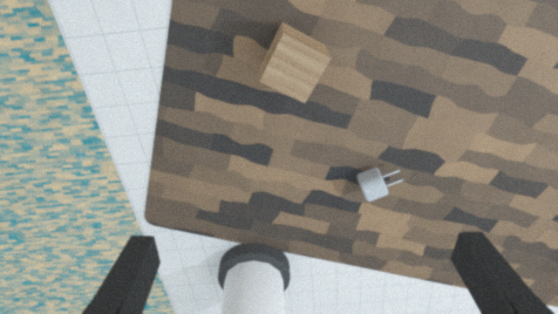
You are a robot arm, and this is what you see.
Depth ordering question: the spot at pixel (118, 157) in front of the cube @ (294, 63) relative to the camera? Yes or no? No.
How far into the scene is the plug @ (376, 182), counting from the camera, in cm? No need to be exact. I'd say 36cm.
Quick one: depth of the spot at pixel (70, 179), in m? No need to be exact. Roughly 1.44m from the viewpoint.
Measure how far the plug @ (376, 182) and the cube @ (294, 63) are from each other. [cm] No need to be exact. Roughly 15cm in a straight line.
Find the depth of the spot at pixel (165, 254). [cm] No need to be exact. Roughly 44cm.
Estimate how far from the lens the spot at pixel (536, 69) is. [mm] Approximately 324mm.
